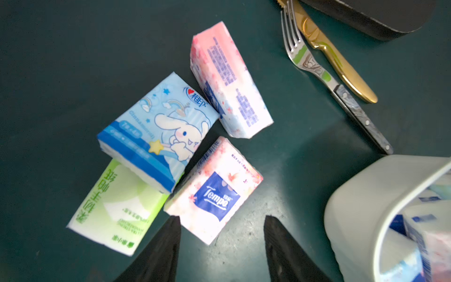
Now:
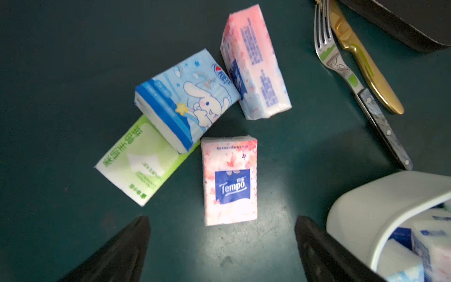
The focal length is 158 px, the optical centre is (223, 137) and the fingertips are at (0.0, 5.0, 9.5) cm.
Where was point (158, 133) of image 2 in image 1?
[134, 174]
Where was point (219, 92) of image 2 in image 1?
[195, 118]
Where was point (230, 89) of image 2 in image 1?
[207, 111]
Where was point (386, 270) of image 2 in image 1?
[387, 261]
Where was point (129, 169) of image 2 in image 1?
[109, 220]
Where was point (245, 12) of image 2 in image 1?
[209, 31]
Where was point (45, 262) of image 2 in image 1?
out of view
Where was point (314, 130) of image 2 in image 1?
[298, 132]
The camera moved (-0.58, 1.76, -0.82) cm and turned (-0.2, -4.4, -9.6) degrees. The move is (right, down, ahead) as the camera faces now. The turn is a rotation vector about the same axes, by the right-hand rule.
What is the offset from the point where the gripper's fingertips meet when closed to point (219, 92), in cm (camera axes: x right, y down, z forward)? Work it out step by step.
Match in image 1: (195, 118)
Lens distortion: small
Without the rotation = (195, 118) rotated by (0.2, 4.4, 9.6) degrees = (211, 114)
Parallax in y = 114 − 92 = 22 px
Pixels from centre = 114 − 137 = -23 px
Depth = (focal length × move down − pixels from centre × move ahead) / parallax = (158 × 1.76 − (-23) × (-0.82)) / 22 = (278.08 − 18.86) / 22 = 259.22 / 22 = 11.8 cm
Right of the camera ≈ -0.3 cm
Down from the camera ≈ -3.1 cm
Offset = (right, down, depth) − fingertips = (-0.3, -3.1, 11.8) − (0.0, 5.0, 9.5) = (-0.3, -8.1, 2.3) cm
Between the fingers? no
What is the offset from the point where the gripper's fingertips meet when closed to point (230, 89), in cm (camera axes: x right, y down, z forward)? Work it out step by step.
Match in image 1: (207, 111)
Lens distortion: small
Without the rotation = (207, 111) rotated by (0.2, 4.4, 9.6) degrees = (224, 109)
Parallax in y = 109 − 89 = 20 px
Pixels from centre = 109 − 137 = -28 px
Depth = (focal length × move down − pixels from centre × move ahead) / parallax = (158 × 1.76 − (-28) × (-0.82)) / 20 = (278.08 − 22.96) / 20 = 255.12 / 20 = 12.8 cm
Right of the camera ≈ 0.5 cm
Down from the camera ≈ -3.6 cm
Offset = (right, down, depth) − fingertips = (0.5, -3.6, 12.8) − (0.0, 5.0, 9.5) = (0.5, -8.6, 3.3) cm
Between the fingers? no
